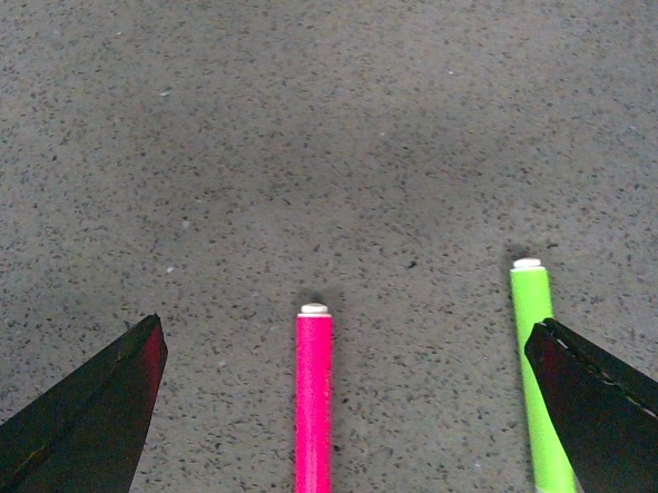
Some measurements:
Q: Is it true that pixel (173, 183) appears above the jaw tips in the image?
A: Yes.
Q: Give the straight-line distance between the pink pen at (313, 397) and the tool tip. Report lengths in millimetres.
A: Around 103 millimetres, I'd say.
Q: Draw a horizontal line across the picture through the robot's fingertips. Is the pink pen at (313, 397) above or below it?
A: The pink pen at (313, 397) appears below the robot's fingertips in the picture.
